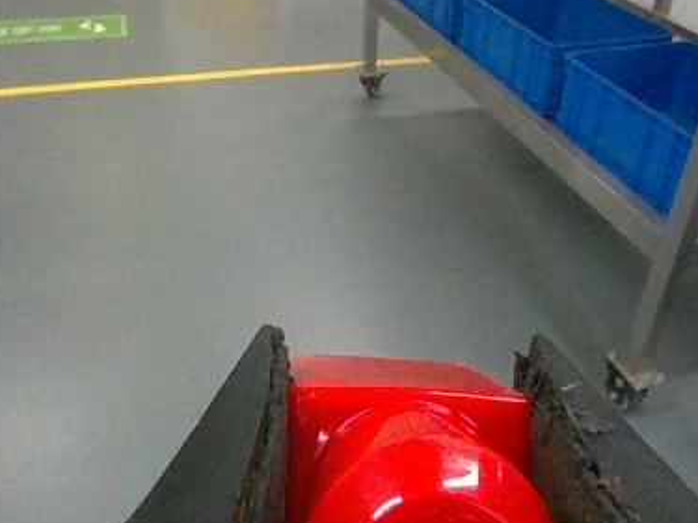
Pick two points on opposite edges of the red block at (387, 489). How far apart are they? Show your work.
Actual size ≈ 2.4 cm
Opposite edges: (287, 489), (535, 489)
Size in pixels = 535 - 287 = 248 px
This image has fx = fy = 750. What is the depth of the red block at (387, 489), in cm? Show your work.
Distance from the camera = focal length * actual size / size in pixels = 750 * 2.4 / 248 = 7.3 cm
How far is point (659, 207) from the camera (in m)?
1.308
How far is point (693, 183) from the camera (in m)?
1.162
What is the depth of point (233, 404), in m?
0.083
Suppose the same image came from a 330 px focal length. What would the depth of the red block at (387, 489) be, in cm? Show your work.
Distance from the camera = focal length * actual size / size in pixels = 330 * 2.4 / 248 = 3.2 cm
